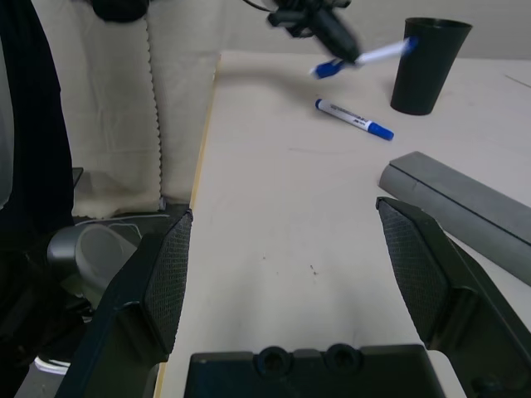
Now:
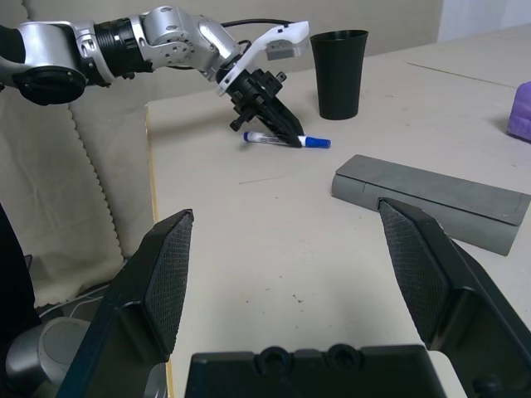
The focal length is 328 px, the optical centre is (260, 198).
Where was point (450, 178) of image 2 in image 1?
[512, 201]
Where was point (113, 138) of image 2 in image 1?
[180, 79]
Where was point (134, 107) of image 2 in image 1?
[208, 53]
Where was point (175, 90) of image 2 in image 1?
[251, 47]
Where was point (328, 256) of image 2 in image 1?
[357, 241]
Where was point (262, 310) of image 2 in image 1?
[278, 269]
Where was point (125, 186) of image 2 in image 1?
[180, 128]
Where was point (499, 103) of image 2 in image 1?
out of view
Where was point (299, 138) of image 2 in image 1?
[364, 121]
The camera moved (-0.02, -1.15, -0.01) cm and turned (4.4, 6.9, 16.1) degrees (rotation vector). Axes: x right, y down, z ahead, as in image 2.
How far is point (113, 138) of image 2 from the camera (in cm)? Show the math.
In image 1: (180, 79)
Lens distortion: small
Corrected for the turn = (180, 79) rotated by (-4.4, -6.9, -16.1) degrees = (112, 135)
Shift in y = 135 - 138 = -3 px, too small to triangulate
Depth ≈ 112.6 cm
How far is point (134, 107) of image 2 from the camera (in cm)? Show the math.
In image 1: (208, 53)
Lens distortion: small
Corrected for the turn = (208, 53) rotated by (-4.4, -6.9, -16.1) degrees = (134, 103)
Shift in y = 103 - 107 = -4 px, too small to triangulate
Depth ≈ 110.0 cm
